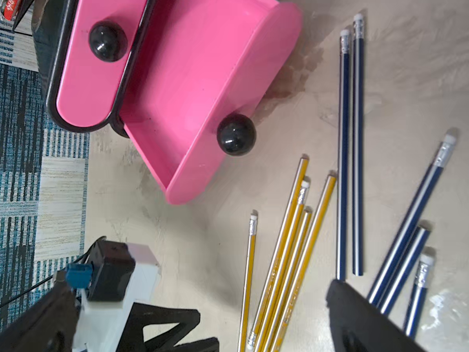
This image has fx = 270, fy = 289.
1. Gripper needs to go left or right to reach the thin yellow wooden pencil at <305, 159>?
The answer is right.
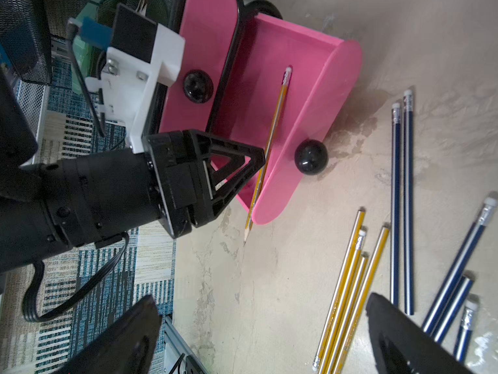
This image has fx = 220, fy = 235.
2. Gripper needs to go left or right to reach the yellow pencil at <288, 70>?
The answer is right.
